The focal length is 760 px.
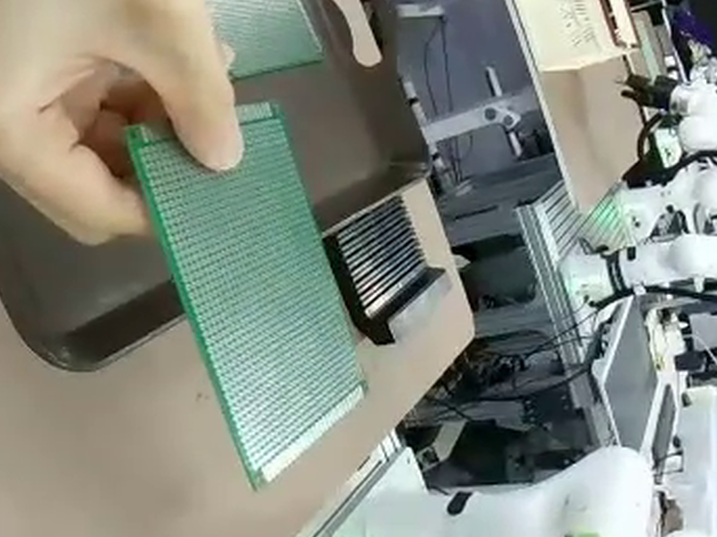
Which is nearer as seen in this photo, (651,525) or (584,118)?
(651,525)

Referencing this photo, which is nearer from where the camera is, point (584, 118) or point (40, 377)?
point (40, 377)

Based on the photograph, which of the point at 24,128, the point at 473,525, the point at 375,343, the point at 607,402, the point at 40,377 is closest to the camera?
the point at 24,128

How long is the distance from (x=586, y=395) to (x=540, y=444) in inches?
34.28

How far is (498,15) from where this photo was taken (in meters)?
4.308

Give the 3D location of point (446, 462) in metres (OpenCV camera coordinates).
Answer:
(0.309, 0.679, 2.571)

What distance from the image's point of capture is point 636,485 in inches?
35.64

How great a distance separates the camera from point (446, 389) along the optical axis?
240.8cm

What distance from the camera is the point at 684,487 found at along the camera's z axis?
7.112ft

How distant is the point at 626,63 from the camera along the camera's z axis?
2.563 meters

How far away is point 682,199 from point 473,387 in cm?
106.1

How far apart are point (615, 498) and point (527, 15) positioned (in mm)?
1259

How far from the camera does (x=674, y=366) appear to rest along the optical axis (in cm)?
280.9

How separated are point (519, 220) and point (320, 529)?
46.84 inches

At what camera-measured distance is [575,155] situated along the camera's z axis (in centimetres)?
185.6

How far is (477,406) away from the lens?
2.258m

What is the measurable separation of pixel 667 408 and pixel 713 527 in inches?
26.14

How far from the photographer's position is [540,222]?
6.355ft

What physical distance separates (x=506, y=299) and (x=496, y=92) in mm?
1767

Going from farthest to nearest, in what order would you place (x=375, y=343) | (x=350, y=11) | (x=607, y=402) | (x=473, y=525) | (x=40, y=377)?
(x=607, y=402)
(x=473, y=525)
(x=375, y=343)
(x=350, y=11)
(x=40, y=377)

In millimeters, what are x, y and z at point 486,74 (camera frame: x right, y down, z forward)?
(686, -1057, 3960)

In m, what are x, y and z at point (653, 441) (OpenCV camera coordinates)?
(0.989, 0.569, 2.347)

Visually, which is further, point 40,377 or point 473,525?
point 473,525
